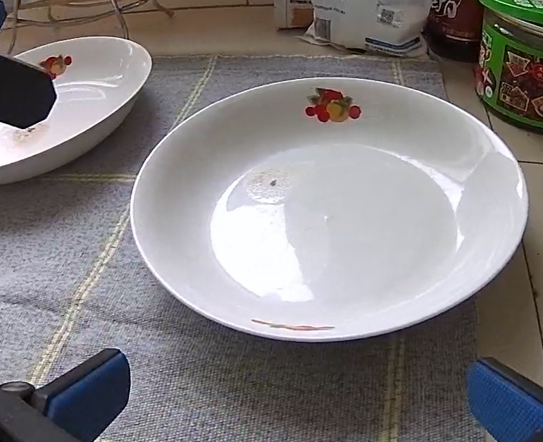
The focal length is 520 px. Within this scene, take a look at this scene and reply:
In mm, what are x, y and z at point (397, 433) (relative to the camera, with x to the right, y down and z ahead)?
(44, 75, 171)

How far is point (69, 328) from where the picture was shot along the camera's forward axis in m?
0.220

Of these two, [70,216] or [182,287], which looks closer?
[182,287]

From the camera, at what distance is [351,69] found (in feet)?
1.219

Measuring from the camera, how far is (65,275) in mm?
243

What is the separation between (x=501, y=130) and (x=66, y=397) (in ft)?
0.975

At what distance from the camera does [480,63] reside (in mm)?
320

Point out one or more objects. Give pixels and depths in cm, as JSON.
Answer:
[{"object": "large white fruit-print plate", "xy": [329, 203], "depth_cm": 26.3}, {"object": "smaller white fruit-print dish", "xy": [89, 91], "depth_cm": 36.9}]

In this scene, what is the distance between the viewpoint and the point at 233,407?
0.611ft

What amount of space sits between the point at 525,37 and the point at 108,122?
25.1 cm

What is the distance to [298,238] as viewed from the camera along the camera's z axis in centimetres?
24.7

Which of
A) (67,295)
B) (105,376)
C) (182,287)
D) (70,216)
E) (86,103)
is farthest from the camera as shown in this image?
(86,103)

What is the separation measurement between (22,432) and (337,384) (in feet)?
0.449

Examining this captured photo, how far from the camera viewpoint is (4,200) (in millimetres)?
294

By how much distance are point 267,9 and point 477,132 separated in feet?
1.017

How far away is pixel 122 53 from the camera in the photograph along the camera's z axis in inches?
14.53

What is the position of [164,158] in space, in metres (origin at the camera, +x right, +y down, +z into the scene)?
(-0.054, -0.031, 0.258)

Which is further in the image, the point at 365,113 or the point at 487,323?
the point at 365,113
